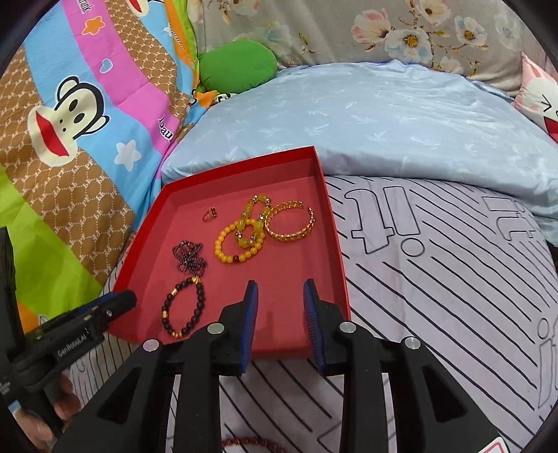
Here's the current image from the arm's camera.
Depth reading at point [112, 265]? 28.9 centimetres
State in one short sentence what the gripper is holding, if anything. The gripper isn't holding anything.
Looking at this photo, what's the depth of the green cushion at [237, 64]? 66.1 centimetres
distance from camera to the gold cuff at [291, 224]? 24.8 centimetres
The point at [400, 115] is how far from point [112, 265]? 58.8 centimetres
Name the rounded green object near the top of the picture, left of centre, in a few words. a green cushion
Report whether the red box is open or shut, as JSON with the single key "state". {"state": "open"}
